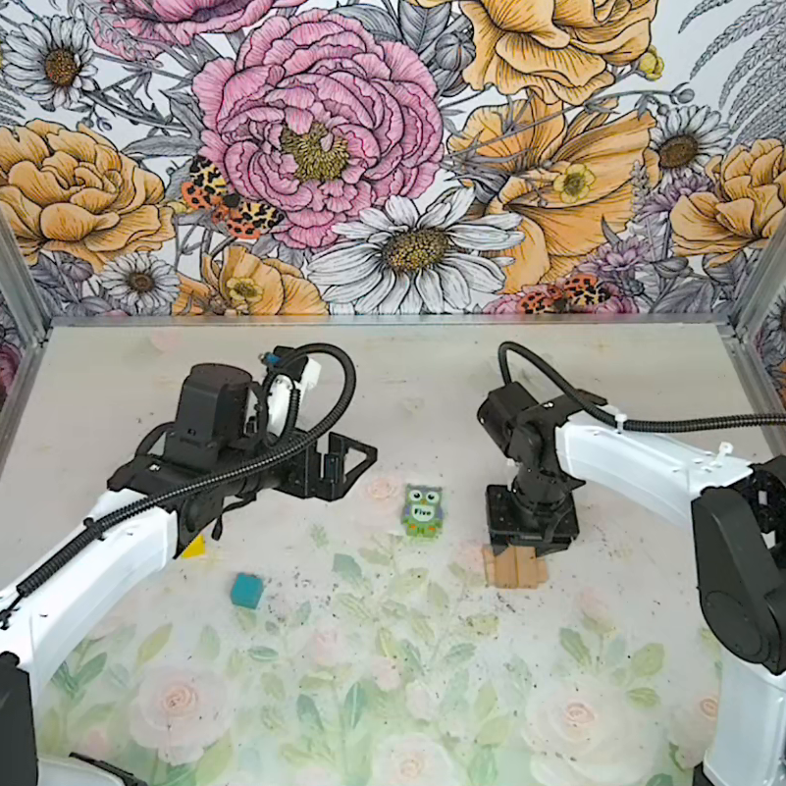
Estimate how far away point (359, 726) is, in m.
0.837
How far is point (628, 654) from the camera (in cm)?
88.7
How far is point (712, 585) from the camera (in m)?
0.543
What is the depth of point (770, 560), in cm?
52.1
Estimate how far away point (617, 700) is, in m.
0.855
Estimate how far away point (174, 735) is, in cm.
83.0
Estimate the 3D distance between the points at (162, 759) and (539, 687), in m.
0.429
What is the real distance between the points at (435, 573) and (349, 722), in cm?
21.2
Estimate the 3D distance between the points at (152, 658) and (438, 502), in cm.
40.9
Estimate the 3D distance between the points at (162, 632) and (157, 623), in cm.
1.3
